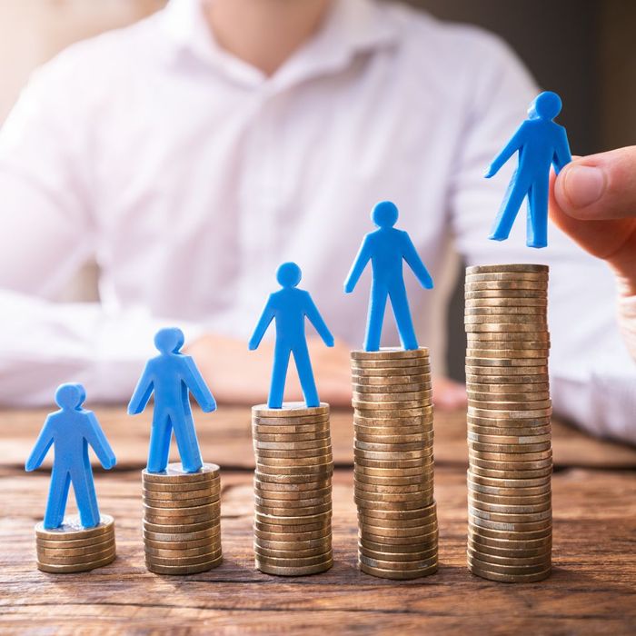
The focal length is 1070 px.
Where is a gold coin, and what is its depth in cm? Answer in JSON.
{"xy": [508, 269], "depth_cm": 30.0}
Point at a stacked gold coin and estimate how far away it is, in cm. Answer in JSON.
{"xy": [509, 422], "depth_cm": 30.1}
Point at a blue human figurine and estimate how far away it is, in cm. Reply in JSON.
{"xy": [531, 169], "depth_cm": 30.9}
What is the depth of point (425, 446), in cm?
30.8
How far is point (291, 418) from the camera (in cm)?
31.1
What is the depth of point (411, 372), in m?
0.307
